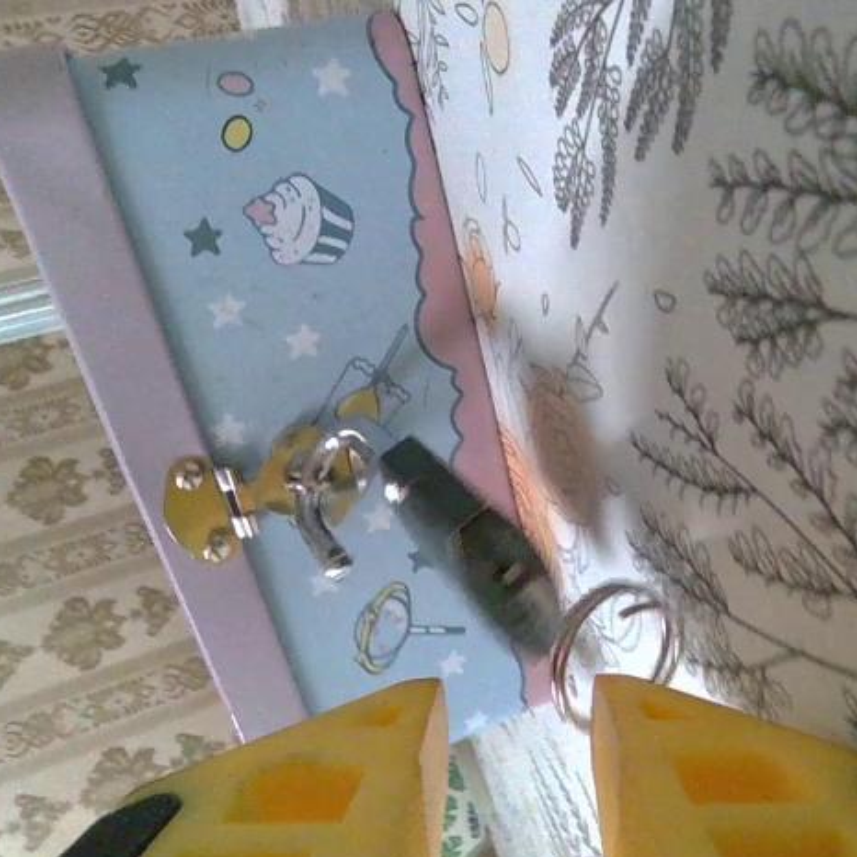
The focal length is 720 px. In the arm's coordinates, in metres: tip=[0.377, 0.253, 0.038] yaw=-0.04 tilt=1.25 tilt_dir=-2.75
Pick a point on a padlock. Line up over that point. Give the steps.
Padlock: at (464, 526)
Spot straight below the gripper: (694, 648)
Gap right in the picture: about -0.031 m
Gap up in the picture: about 0.000 m
Picture right, in the arm's axes = (cos(yaw), sin(yaw)) = (cos(-0.04), sin(-0.04)) = (0.999, -0.040)
Picture up, in the arm's axes = (-sin(yaw), cos(yaw)) = (0.040, 0.999)
Move = gap right * picture right + gap up * picture up = -0.031 * (0.999, -0.040) + 0.000 * (0.040, 0.999) = (-0.031, 0.001) m
Target = tip + move = (0.377, 0.253) + (-0.031, 0.001) = (0.346, 0.254) m
Length of the move = sqrt((-0.031)^2 + 0.001^2) = 0.031 m
Lined up before moving (within 0.02 m)? 0.031 >= 0.02, so no
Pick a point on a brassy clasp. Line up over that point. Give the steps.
Brassy clasp: at (262, 493)
Spot straight below the gripper: (694, 648)
Gap right in the picture: about -0.065 m
Gap up in the picture: about -0.019 m (measured parallel to the ground, though from here the point appears above the landing spot)
Picture right, in the arm's axes = (cos(yaw), sin(yaw)) = (cos(-0.04), sin(-0.04)) = (0.999, -0.040)
Picture up, in the arm's axes = (-sin(yaw), cos(yaw)) = (0.040, 0.999)
Move = gap right * picture right + gap up * picture up = -0.065 * (0.999, -0.040) + (-0.019) * (0.040, 0.999) = (-0.066, -0.016) m
Target = tip + move = (0.377, 0.253) + (-0.066, -0.016) = (0.311, 0.237) m
Length of the move = sqrt((-0.066)^2 + (-0.016)^2) = 0.068 m
Lined up before moving (within 0.02 m)? 0.068 >= 0.02, so no
